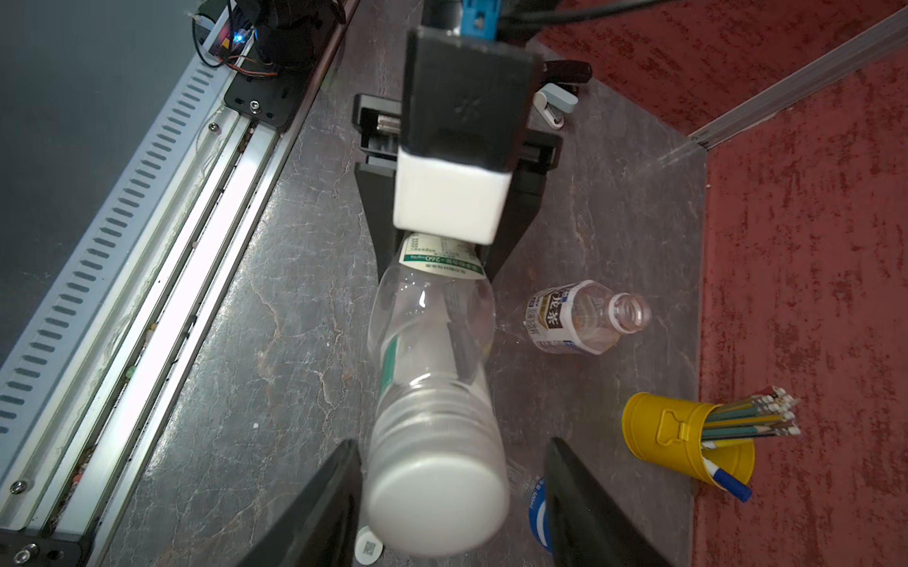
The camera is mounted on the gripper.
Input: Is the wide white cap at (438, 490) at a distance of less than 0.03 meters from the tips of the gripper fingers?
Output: Yep
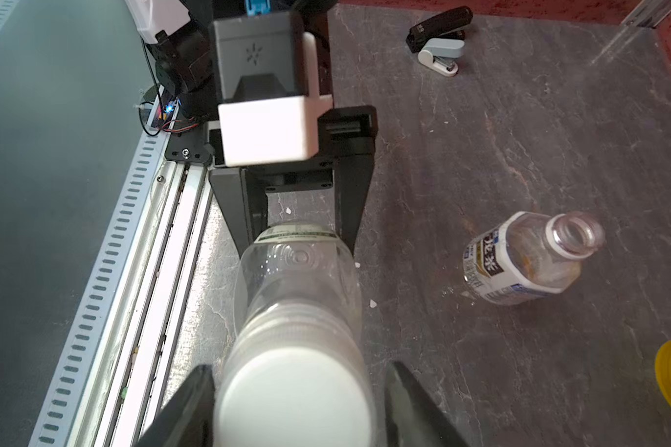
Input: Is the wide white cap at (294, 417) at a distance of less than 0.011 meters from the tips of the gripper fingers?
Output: Nope
